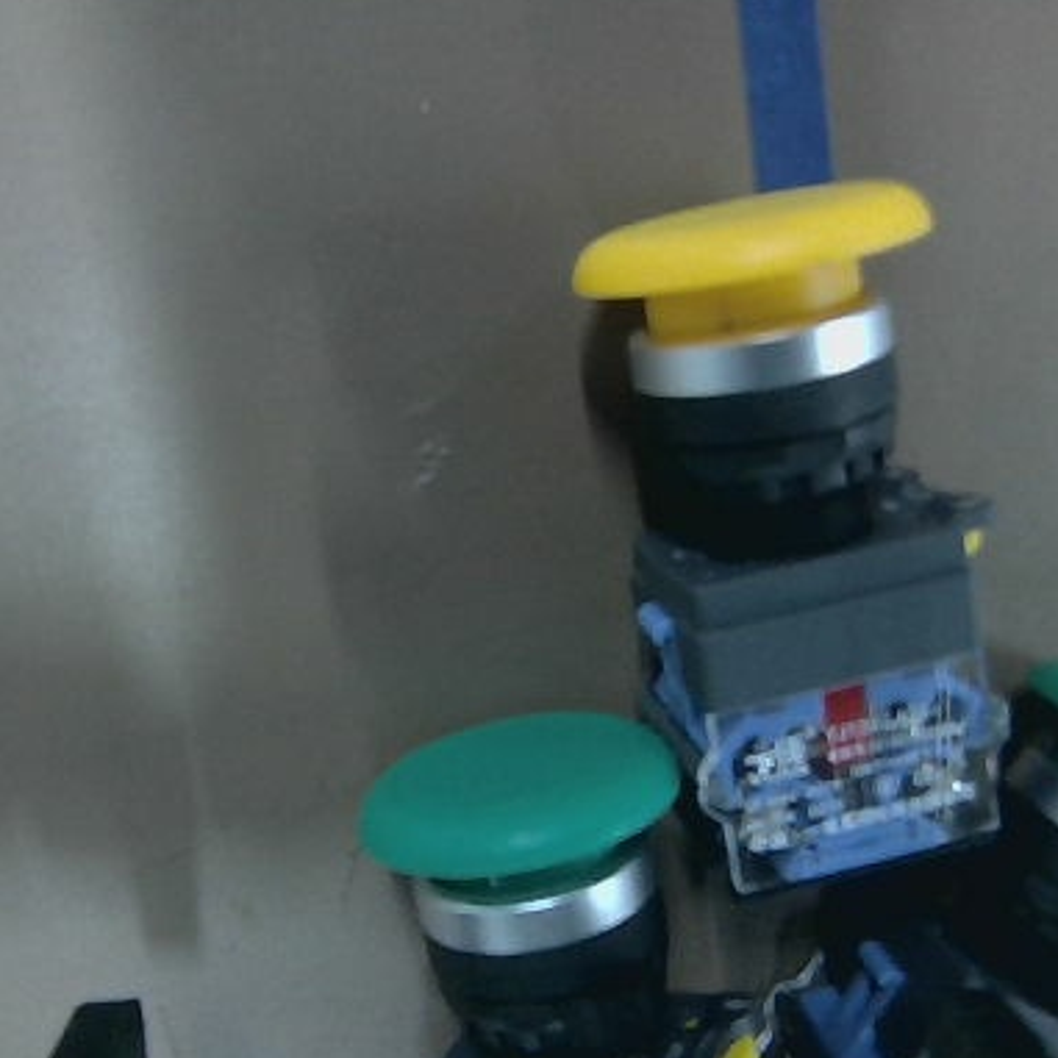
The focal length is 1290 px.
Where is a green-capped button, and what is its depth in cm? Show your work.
Position in the image: (515, 795)
Edges: (362, 827), (673, 765)
Size in the image = √((673 − 362)² + (827 − 765)²) = 317 px
Physical size ≈ 3.7 cm
Distance from the camera = focal length × physical size ÷ size in the image = 1290 × 3.7 ÷ 317 = 15.1 cm
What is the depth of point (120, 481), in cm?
16.2
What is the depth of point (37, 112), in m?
0.153
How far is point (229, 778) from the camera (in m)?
0.172
